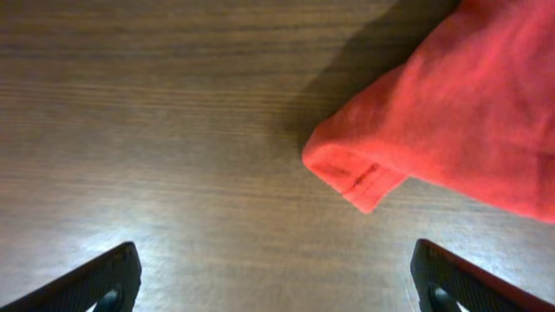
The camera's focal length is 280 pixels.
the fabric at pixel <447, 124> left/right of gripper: right
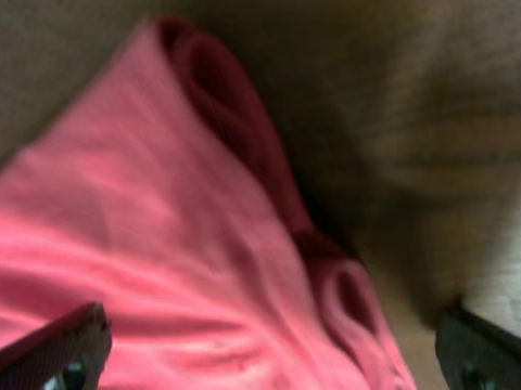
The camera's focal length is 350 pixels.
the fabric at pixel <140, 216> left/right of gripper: left
